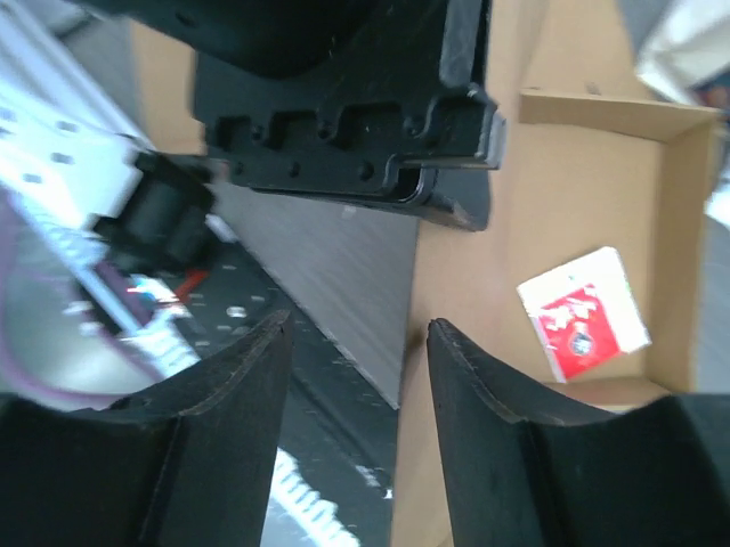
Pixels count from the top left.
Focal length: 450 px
Prompt: Say how far pixel (597, 51) is from pixel (248, 244). In cm, please. Digits only.
Response: 45.1

Prompt: I'm wondering how far pixel (292, 127) is from pixel (461, 460). In cm, please. Digits only.
Response: 8.1

Prompt: Camera-wise, pixel (82, 82) or pixel (712, 114), which is closer?
Response: pixel (712, 114)

Prompt: how much behind pixel (627, 255) is pixel (597, 51)
In cm, please. Digits only.
Response: 8.2

Prompt: Distance from camera: which is greater, pixel (248, 244) or pixel (461, 460)?
Response: pixel (248, 244)

Prompt: Range to pixel (292, 127)? In cm, please. Digits only.
Response: 9.5

